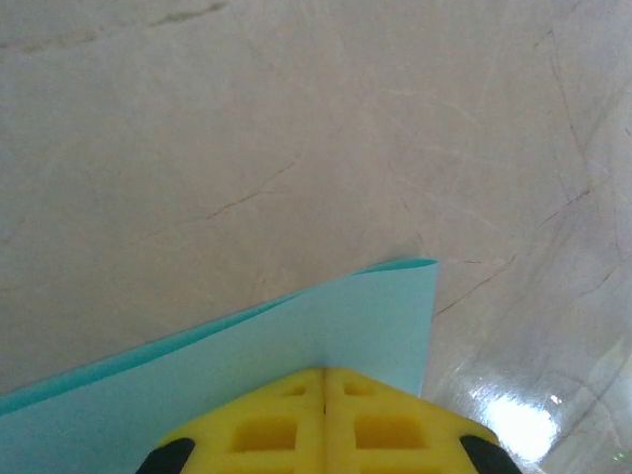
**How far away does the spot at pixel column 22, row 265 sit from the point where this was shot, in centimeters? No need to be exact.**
5cm

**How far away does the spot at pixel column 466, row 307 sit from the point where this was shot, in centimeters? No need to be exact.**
12cm

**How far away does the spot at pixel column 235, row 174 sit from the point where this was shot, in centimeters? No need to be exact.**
7cm

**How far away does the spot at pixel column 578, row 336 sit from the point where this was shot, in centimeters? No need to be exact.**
17cm

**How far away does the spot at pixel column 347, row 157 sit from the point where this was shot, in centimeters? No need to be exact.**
8cm

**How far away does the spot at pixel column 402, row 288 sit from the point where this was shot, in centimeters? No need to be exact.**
10cm

